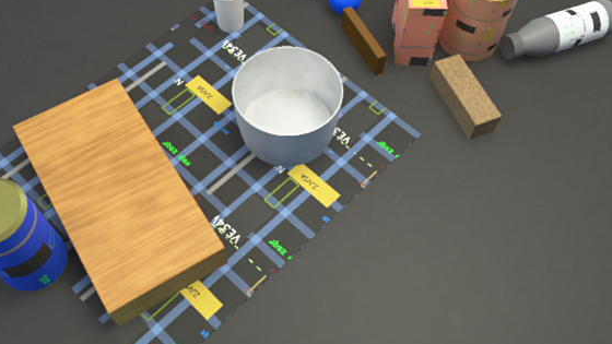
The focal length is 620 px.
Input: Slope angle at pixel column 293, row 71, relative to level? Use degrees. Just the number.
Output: 85
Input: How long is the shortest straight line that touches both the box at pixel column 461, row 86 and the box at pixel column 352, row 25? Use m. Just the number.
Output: 0.057
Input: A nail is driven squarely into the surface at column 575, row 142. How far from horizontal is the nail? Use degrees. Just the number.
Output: 90
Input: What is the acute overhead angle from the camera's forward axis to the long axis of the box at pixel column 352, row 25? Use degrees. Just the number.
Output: 30
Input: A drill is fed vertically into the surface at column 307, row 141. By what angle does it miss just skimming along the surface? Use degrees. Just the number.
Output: 2
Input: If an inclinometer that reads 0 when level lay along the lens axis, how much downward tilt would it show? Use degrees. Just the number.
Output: 60
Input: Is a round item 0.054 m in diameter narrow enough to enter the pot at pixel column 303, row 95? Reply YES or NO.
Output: YES
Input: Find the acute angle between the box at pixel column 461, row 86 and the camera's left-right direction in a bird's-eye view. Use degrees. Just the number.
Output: 67
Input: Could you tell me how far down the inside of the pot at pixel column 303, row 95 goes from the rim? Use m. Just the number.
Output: 0.068
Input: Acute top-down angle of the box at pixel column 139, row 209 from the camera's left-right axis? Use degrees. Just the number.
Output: 57
